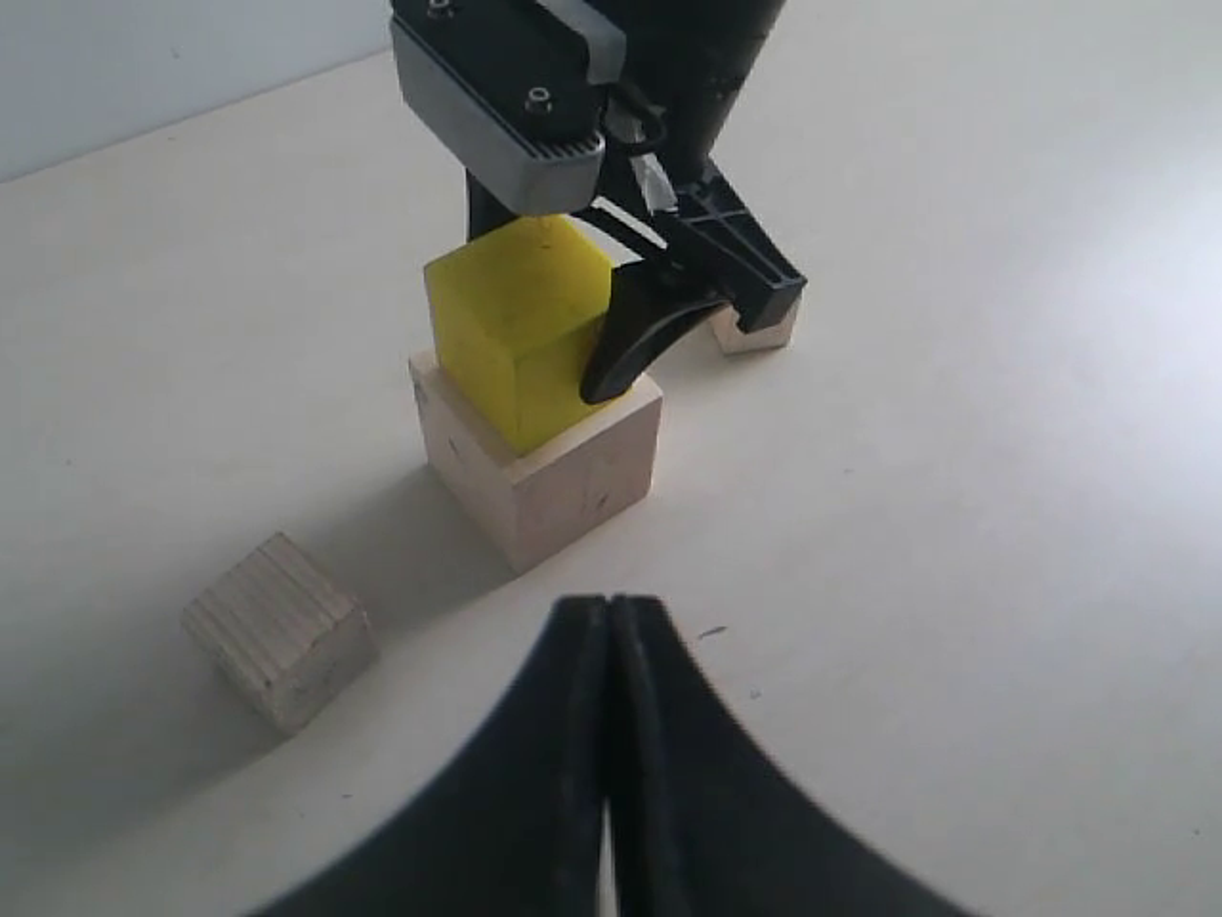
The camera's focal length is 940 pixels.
If a spotlight sweeping sideways lit the yellow cube at x=520, y=297 first and then the small pale wood cube at x=291, y=639, which way was it moving, left or right? -> Left.
Moving leftward in the image from the yellow cube at x=520, y=297, is the gripper heading away from or toward the small pale wood cube at x=291, y=639? -> Toward.
With y measured upward from the image's bottom edge, which of the small pale wood cube at x=291, y=639 or the yellow cube at x=520, y=297 comes first when sorting by y descending? -> The yellow cube.
Turn the image upside down: which of the yellow cube at x=520, y=297 or the small pale wood cube at x=291, y=639 would now appear lower? -> The yellow cube.
